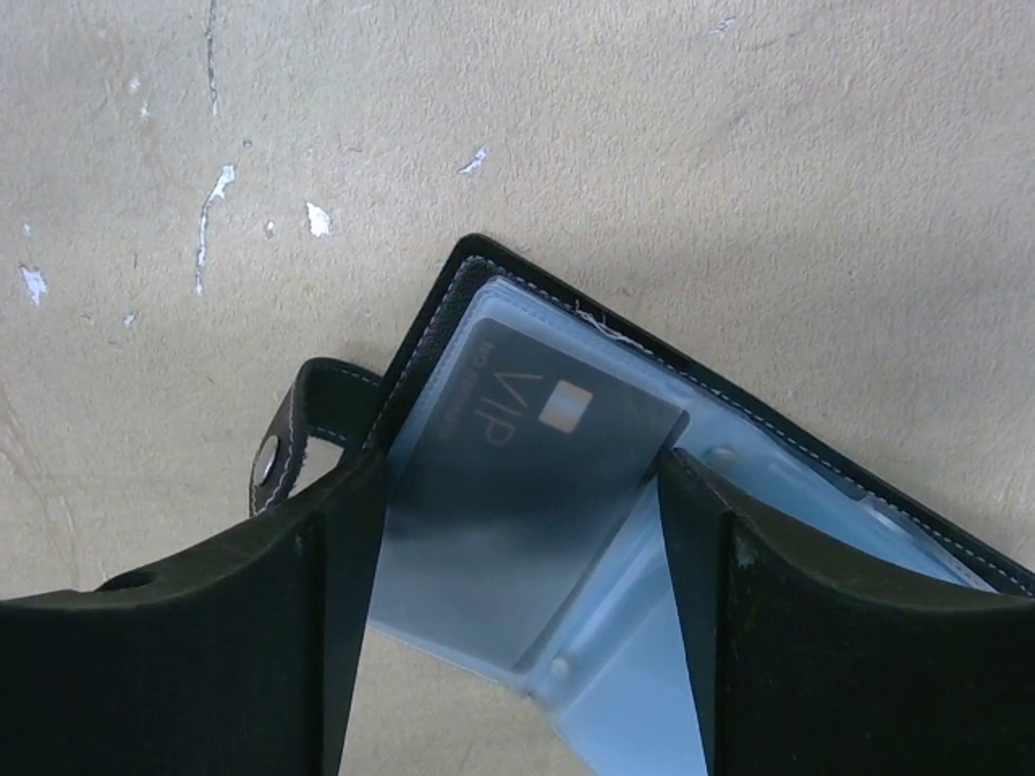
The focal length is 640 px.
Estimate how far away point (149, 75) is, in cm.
13.0
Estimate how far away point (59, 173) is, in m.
0.138
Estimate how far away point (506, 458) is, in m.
0.146
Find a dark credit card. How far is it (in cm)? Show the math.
Position in the image: (529, 464)
Edges: (411, 454), (602, 549)
Size in pixels = sqrt((602 - 411)^2 + (549 - 454)^2) = 213 px
Physical size ≈ 5.1 cm
Depth = focal length * physical size / size in pixels = 640 * 5.1 / 213 = 15.3 cm
